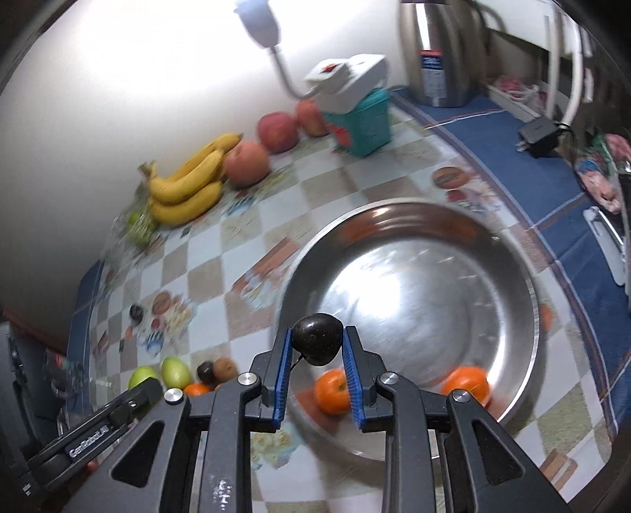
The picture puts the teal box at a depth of 276 millimeters.
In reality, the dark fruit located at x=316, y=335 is 25 millimeters wide.
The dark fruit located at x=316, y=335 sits 114 millimeters from the camera.
